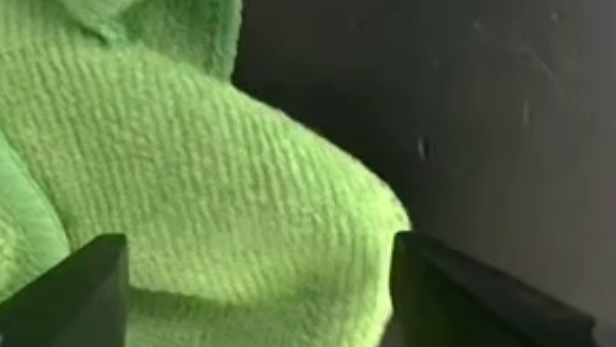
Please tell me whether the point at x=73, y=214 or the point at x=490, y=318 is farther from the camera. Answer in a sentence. That would be the point at x=73, y=214.
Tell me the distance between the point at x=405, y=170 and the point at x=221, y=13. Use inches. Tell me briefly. Best guess: 2.1 in.
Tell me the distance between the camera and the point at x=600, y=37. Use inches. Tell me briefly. About 6.0 in.
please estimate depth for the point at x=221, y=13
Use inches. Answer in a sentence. Its depth is about 4.4 in.
